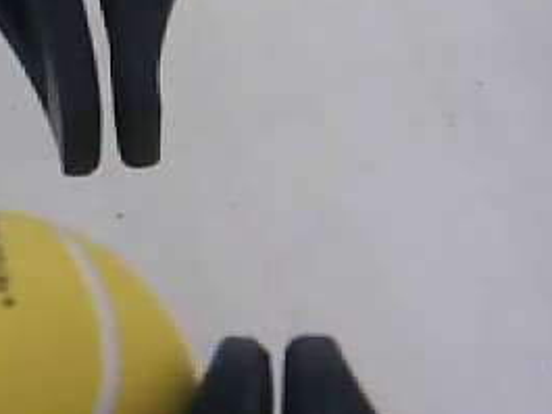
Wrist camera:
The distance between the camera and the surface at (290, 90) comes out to 41.6 cm.
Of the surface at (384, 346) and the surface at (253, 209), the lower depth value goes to the surface at (384, 346).
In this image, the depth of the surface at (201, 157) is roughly 39.1 cm.
